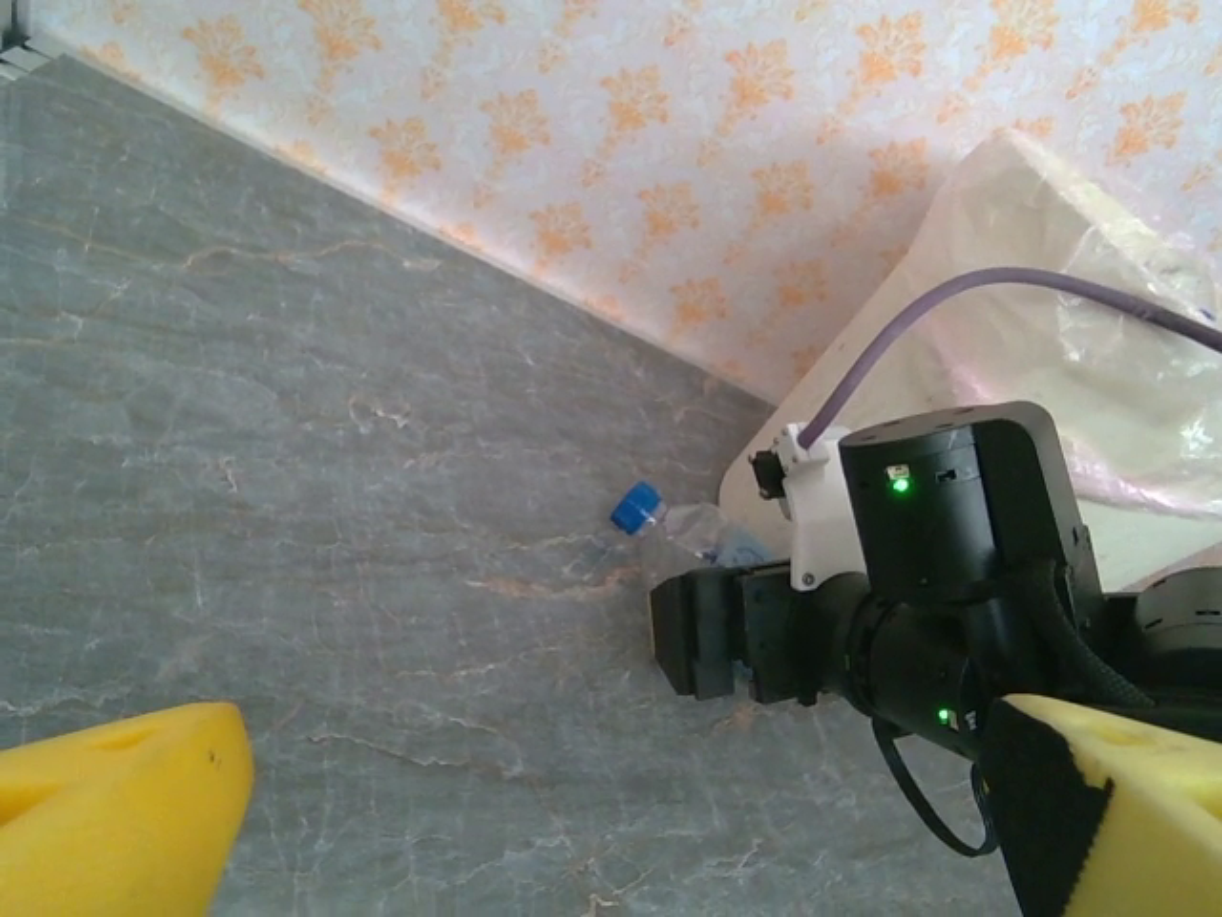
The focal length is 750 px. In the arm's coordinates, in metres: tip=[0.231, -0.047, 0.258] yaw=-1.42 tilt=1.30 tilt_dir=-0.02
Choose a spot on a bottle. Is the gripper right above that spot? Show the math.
Bottle: at (694, 535)
Where the gripper would land: below the image
Offset right in the image: about 0.175 m
Offset up in the image: about 0.249 m
Image right, in the arm's axes = (cos(yaw), sin(yaw)) = (cos(-1.42), sin(-1.42)) = (0.150, -0.989)
Image up, in the arm's axes = (-sin(yaw), cos(yaw)) = (0.989, 0.150)
Move = offset right * image right + offset up * image up = 0.175 * (0.150, -0.989) + 0.249 * (0.989, 0.150) = (0.273, -0.136) m
New position = tip + move = (0.231, -0.047) + (0.273, -0.136) = (0.504, -0.183) m
Length of the move = sqrt(0.273^2 + (-0.136)^2) = 0.305 m
Lined up (within 0.02 m)? 0.305 >= 0.02, so no
